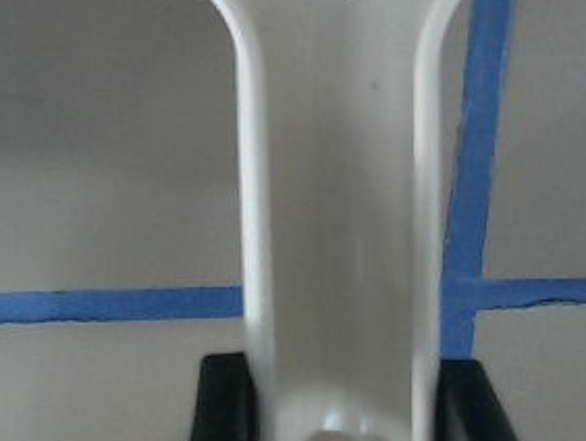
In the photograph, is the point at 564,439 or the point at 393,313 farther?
the point at 564,439

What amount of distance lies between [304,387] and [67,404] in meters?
0.122

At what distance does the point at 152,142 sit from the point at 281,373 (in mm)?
95

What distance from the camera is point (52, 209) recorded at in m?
0.234

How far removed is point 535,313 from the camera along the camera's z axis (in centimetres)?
25.8

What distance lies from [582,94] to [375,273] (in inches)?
4.39

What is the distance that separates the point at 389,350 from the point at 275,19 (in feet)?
0.178

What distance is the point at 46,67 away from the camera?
0.220m

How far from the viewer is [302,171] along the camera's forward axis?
5.88 inches

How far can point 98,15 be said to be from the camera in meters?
0.217

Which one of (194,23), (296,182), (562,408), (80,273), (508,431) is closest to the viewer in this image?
(508,431)

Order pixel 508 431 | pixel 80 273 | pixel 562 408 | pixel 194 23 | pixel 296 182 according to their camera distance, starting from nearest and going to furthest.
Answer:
1. pixel 508 431
2. pixel 296 182
3. pixel 194 23
4. pixel 80 273
5. pixel 562 408

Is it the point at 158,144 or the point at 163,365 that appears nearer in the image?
the point at 158,144

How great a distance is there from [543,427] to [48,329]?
138 mm

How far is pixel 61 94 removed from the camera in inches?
8.80

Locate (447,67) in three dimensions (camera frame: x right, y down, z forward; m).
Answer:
(0.037, -0.036, 0.230)

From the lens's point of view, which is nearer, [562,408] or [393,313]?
[393,313]

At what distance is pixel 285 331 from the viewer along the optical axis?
15.1 cm

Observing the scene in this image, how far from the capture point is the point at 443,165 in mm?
240

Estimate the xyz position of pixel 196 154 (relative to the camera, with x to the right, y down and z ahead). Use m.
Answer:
(-0.023, -0.016, 0.232)

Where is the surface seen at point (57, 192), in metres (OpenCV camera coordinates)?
(-0.057, -0.007, 0.232)

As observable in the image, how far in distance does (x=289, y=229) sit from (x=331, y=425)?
1.27 inches

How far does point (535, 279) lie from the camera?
255mm
